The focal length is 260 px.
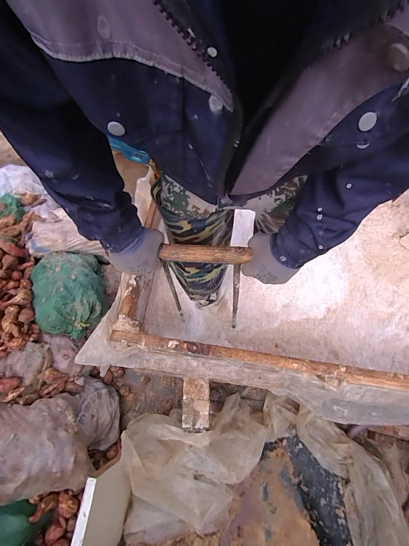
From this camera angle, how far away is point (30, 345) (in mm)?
1655

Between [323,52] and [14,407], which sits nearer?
[323,52]

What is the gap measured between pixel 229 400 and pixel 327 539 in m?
0.960

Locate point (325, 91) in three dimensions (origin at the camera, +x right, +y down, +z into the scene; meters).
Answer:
(0.073, -0.109, 0.158)

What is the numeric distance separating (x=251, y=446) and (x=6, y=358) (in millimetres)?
1607

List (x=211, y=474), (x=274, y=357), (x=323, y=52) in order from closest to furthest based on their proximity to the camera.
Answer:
(x=323, y=52)
(x=274, y=357)
(x=211, y=474)

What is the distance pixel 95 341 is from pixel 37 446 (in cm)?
90.2

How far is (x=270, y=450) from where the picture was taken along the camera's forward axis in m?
1.816

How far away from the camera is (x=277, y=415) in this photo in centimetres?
174.7

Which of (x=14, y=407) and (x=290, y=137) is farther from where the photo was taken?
(x=14, y=407)

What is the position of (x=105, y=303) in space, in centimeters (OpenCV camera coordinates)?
(-71.0, 21.9, 190.7)

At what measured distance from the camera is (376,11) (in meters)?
0.113

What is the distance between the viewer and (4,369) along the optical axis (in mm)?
1655

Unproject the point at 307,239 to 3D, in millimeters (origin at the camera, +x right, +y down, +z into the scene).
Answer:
(162, -52, 418)

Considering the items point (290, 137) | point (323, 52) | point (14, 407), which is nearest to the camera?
point (323, 52)

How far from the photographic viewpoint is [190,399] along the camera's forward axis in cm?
129.1

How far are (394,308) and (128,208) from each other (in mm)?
1102

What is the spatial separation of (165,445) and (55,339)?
3.254 ft

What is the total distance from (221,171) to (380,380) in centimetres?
80.4

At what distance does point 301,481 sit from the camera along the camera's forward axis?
1725mm

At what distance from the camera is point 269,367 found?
0.749 m

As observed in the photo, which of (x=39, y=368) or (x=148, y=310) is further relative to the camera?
(x=39, y=368)

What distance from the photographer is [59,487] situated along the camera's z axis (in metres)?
1.462
